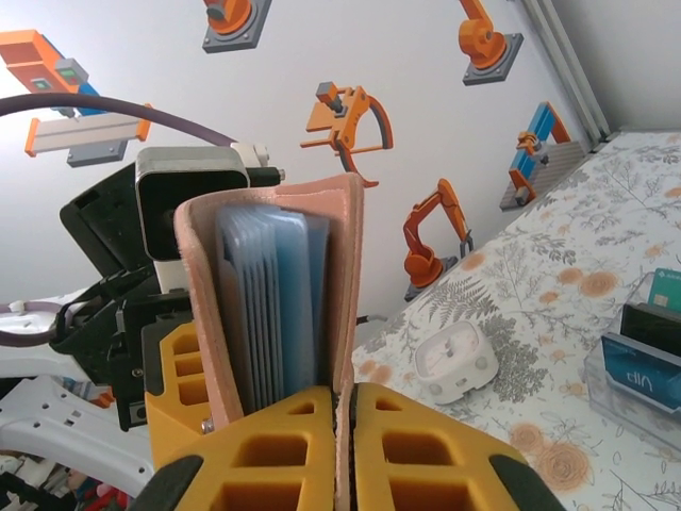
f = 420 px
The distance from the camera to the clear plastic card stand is 33.5 cm.
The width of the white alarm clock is 9.0 cm.
